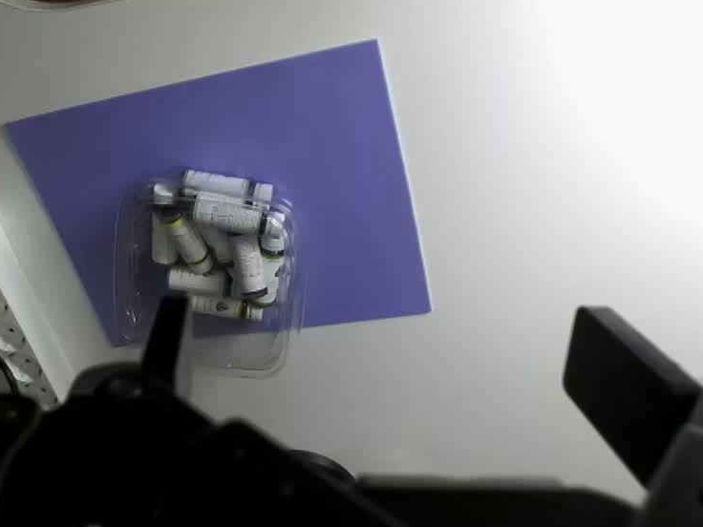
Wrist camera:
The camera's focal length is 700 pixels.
- distance from camera to point x=20, y=82: 55.4 cm
- distance from camera to point x=690, y=481: 9.6 cm
- camera range to point x=338, y=372: 72.1 cm
- point x=201, y=340 distance to camera: 70.5 cm
- measured depth of point x=656, y=253: 62.7 cm
- point x=369, y=242 distance from lens: 63.0 cm
